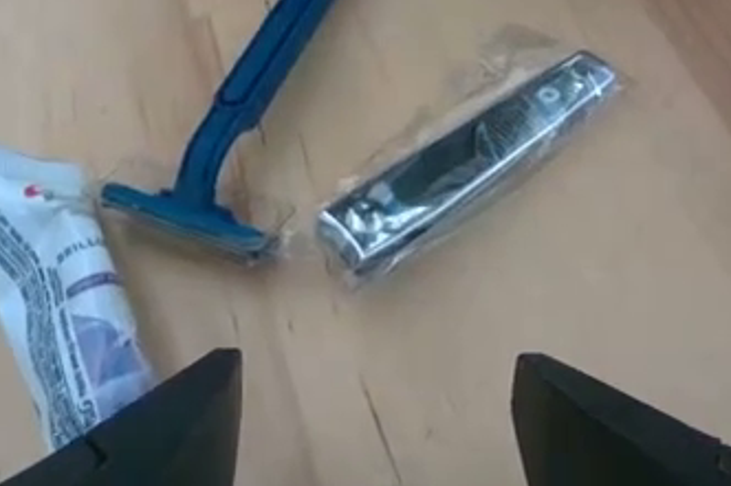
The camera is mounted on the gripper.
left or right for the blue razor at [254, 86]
left

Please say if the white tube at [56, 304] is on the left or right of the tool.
left

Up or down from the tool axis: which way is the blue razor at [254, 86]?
up

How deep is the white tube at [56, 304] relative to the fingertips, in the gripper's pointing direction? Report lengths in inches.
approx. 1.1 in

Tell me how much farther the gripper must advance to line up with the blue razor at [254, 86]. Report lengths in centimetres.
approx. 6.7 cm

